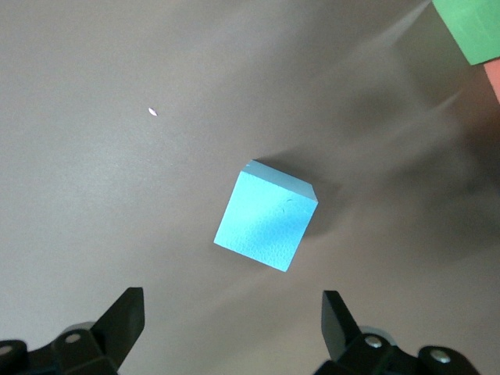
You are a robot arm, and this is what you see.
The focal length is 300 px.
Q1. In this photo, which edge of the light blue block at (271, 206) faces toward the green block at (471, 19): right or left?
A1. right

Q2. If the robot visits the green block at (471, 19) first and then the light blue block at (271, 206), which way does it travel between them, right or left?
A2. left

